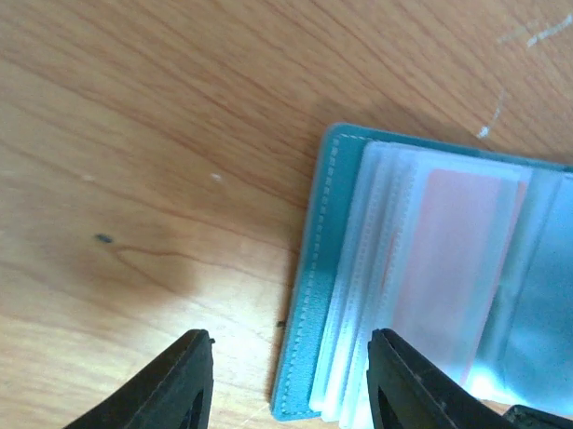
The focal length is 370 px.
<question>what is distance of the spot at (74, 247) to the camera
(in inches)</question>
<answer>around 3.9 inches</answer>
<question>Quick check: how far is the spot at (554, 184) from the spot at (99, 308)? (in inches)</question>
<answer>around 6.3 inches</answer>
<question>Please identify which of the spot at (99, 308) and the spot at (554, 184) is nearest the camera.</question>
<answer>the spot at (99, 308)</answer>
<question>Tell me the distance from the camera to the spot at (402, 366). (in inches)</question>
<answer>around 2.8 inches</answer>
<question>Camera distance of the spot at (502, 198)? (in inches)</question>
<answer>around 4.8 inches</answer>
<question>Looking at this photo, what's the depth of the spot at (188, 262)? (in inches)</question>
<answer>around 4.3 inches</answer>
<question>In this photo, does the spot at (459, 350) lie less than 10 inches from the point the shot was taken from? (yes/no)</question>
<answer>yes</answer>
